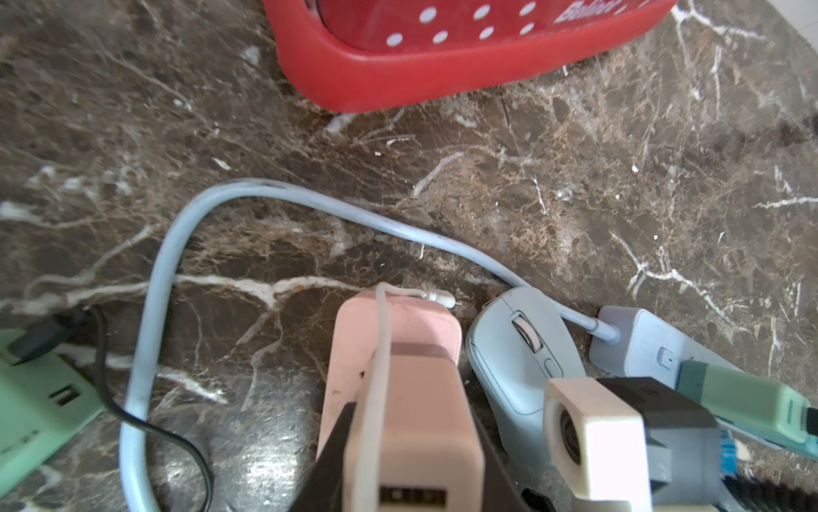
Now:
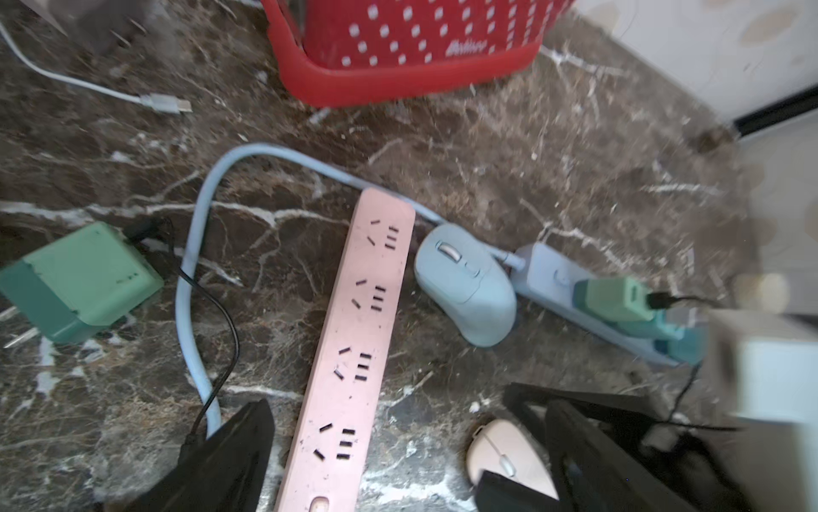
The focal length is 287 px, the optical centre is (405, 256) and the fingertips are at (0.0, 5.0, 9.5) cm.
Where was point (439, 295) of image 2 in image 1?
[496, 390]
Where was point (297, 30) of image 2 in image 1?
out of view
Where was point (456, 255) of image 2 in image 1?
[536, 341]
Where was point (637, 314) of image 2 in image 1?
[787, 436]
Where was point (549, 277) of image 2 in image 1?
[652, 357]
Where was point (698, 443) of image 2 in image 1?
out of view
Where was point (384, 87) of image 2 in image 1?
[447, 77]
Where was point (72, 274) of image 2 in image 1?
out of view
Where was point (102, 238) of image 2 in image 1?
out of view
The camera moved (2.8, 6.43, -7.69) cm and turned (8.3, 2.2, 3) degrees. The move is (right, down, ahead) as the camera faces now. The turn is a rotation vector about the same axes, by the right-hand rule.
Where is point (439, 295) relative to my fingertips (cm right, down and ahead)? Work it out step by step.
Same point in image 1: (496, 390)
Lens distortion: small
With the camera's turn undone = (496, 390) rotated by (-8.3, -2.2, -3) degrees = (499, 437)
Shift in y = 437 - 295 = 142 px
Pixels from centre = 437 - 256 = 181 px
Depth = (focal length · move down - pixels from centre · move ahead) / shift = (287 · 6.43 - 181 · (-7.69)) / 142 = (1845.41 - (-1391.89)) / 142 = 3237.3 / 142 = 22.8 cm
Right of the camera ≈ 2.7 cm
Down from the camera ≈ 2.9 cm
Offset = (right, down, depth) - fingertips = (2.7, 2.9, 22.8) - (0.0, 5.0, 9.5) = (2.7, -2.1, 13.3) cm
Between the fingers? no
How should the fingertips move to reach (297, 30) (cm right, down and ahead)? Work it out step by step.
Same point in image 1: out of view, so can't triangulate
Estimated depth ≈ 18.5 cm
Right of the camera ≈ -7.0 cm
Down from the camera ≈ -13.6 cm
Offset = (right, down, depth) - fingertips = (-7.0, -13.6, 18.5) - (0.0, 5.0, 9.5) = (-7.0, -18.6, 9.0) cm
Between the fingers? no
